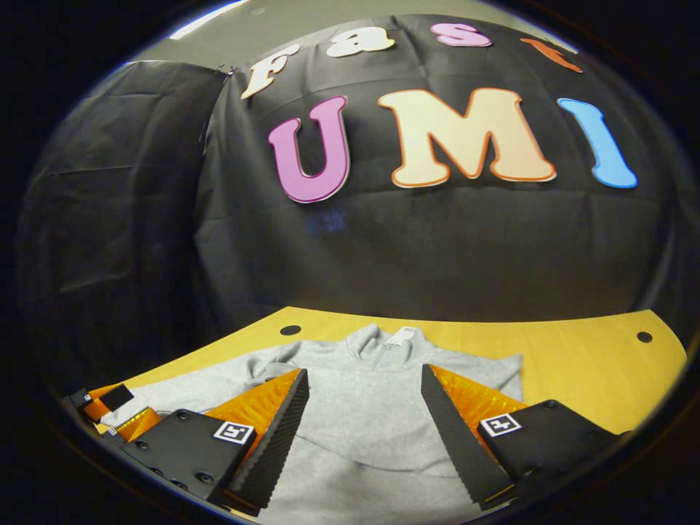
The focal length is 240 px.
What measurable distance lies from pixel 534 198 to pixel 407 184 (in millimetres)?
285

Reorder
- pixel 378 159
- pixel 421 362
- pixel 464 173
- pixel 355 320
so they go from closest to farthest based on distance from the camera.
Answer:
pixel 421 362 < pixel 464 173 < pixel 378 159 < pixel 355 320

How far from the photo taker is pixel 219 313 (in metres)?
0.88

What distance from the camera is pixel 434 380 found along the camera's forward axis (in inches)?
4.80

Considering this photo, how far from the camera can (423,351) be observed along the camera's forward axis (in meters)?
0.38

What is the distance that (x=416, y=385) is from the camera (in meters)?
0.30

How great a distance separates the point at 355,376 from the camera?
0.35 m

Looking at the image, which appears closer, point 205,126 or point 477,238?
point 477,238

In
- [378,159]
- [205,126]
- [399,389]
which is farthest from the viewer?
[205,126]

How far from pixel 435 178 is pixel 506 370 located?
431 mm

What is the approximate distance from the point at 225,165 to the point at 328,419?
3.089 feet

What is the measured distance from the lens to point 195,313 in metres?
0.87

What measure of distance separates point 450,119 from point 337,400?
0.64 metres

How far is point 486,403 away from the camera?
0.265 ft

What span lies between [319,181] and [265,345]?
485 mm

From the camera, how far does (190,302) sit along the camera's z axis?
2.830 feet

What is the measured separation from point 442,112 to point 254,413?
2.012 ft

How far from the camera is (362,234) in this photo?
1.874 ft

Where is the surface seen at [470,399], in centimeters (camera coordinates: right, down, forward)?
(6.1, 8.0, 8.9)

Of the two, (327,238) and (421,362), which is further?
(327,238)

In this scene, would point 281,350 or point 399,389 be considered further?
point 281,350

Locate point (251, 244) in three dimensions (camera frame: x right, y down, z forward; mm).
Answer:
(-348, -73, 781)

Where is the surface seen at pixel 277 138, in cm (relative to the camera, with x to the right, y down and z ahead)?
(-22.7, -42.9, 60.0)
